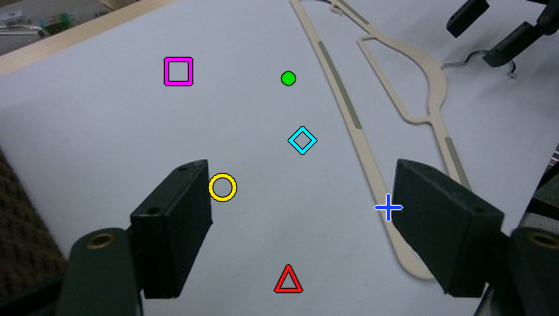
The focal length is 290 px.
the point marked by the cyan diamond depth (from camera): 10.4 in
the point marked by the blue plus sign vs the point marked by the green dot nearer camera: the point marked by the blue plus sign
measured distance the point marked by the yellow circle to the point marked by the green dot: 5.9 in
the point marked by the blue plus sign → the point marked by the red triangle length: 3.7 in
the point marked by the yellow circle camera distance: 9.3 in
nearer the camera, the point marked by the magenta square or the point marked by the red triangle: the point marked by the red triangle
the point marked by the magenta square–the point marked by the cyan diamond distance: 6.8 in
